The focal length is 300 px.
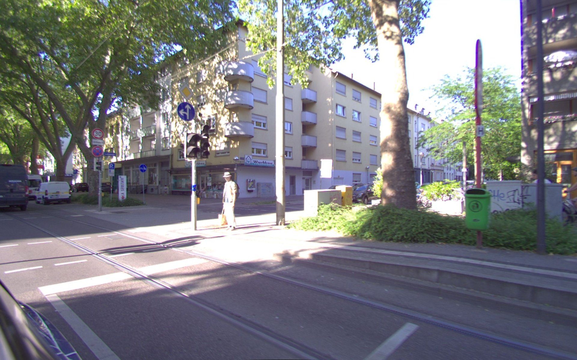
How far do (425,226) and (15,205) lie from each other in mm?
21224

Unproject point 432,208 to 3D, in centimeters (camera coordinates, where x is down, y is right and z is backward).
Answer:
(65, 342, -690)

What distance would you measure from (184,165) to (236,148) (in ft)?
31.2

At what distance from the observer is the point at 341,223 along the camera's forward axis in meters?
8.06

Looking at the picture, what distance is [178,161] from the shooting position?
117 feet

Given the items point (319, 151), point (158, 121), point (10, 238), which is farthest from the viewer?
point (158, 121)

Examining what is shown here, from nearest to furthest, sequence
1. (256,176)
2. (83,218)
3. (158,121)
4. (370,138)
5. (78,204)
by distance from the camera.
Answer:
(83,218)
(78,204)
(256,176)
(158,121)
(370,138)

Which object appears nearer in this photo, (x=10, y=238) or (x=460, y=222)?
(x=460, y=222)

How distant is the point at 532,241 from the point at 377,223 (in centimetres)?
275

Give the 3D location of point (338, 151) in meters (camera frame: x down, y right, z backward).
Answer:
(-3.24, 6.65, -36.71)

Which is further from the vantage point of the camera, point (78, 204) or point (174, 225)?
point (78, 204)

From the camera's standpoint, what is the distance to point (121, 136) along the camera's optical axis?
4726cm

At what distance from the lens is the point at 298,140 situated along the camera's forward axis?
3526 cm

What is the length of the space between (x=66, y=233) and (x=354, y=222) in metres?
8.84

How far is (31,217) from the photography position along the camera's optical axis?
14683 millimetres

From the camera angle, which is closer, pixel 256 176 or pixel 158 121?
pixel 256 176

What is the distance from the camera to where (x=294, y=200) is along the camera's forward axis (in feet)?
89.8

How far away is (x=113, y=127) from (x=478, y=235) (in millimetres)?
54821

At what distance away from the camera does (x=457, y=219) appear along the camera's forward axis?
254 inches

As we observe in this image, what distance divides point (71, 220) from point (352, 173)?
31.7 meters

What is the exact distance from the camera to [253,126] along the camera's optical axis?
30086 millimetres

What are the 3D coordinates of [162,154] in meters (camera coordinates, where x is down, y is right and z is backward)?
(-3.02, -15.51, -38.31)

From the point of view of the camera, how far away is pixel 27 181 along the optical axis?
17.5m
